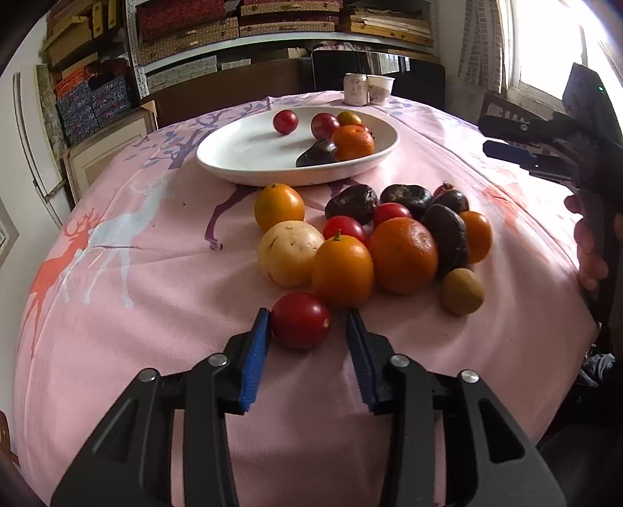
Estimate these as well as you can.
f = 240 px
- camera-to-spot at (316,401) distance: 9.7 cm
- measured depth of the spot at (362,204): 16.6 cm
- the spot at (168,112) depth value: 92.8 cm
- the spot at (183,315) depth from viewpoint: 13.5 cm
